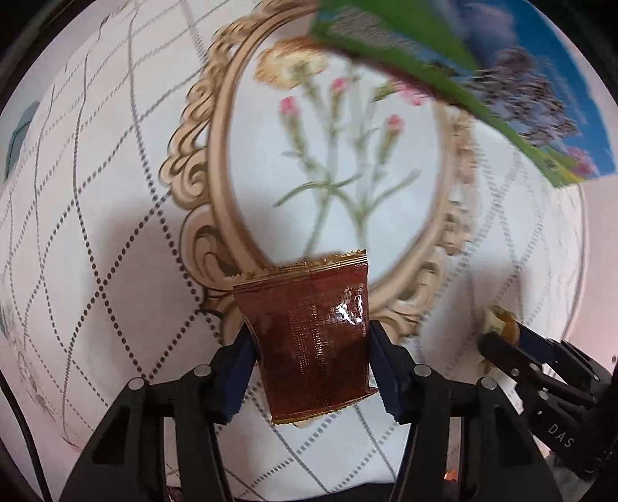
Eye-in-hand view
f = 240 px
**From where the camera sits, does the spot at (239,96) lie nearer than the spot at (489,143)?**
yes

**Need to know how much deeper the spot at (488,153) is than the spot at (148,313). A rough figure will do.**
roughly 37 mm

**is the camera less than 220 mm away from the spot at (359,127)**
yes

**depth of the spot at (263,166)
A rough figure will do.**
roughly 122 mm

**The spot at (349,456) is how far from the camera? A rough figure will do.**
roughly 139 mm

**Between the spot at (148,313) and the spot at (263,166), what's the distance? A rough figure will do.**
roughly 106 mm

